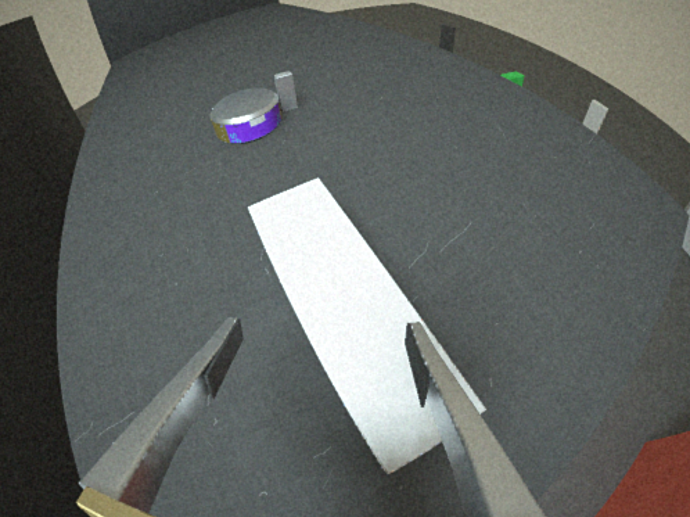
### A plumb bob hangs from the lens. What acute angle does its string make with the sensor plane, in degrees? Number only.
56

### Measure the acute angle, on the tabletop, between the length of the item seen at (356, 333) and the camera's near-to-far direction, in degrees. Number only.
24

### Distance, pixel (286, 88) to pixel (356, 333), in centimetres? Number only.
32

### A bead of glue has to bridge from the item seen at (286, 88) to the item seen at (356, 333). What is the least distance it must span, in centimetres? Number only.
20

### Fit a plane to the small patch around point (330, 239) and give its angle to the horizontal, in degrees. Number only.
0

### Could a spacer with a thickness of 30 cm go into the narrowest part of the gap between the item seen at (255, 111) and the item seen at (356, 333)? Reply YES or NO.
NO

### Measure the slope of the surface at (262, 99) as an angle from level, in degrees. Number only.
1

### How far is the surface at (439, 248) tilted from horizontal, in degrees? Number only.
0

